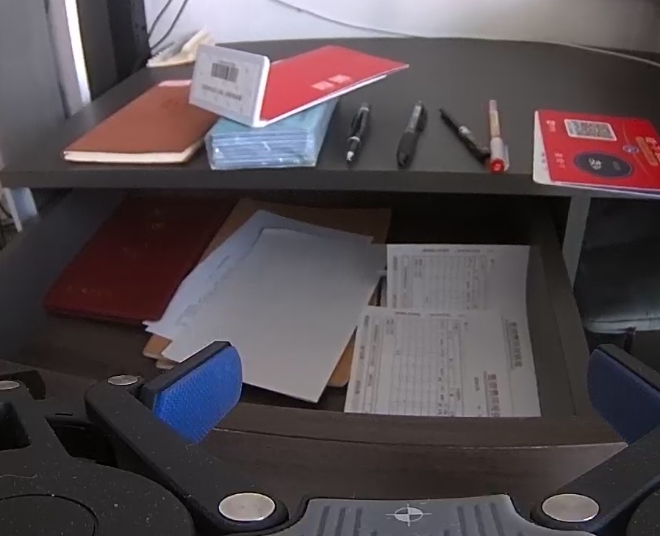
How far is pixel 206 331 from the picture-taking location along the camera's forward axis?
0.518 metres

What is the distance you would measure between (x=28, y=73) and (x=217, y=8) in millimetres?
335

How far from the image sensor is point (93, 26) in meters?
0.737

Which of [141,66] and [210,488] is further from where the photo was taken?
[141,66]

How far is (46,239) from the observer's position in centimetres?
54.7

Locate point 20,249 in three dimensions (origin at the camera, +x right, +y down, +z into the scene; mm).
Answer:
(-324, -16, 504)

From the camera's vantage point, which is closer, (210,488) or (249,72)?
(210,488)

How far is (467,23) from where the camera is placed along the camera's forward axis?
79.5 centimetres

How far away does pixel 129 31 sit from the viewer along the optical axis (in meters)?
0.787

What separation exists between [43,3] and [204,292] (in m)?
0.522

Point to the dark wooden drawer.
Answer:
(441,433)

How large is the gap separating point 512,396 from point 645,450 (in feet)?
1.357

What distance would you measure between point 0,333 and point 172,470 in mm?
501

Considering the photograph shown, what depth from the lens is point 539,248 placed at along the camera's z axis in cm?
49.7

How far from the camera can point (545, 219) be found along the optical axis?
529mm

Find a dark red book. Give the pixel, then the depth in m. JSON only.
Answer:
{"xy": [131, 261], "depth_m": 0.594}

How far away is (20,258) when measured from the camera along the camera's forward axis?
19.82 inches

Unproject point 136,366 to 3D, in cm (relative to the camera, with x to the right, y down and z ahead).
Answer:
(-18.3, 9.2, 48.7)

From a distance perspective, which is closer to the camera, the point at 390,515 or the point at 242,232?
the point at 390,515
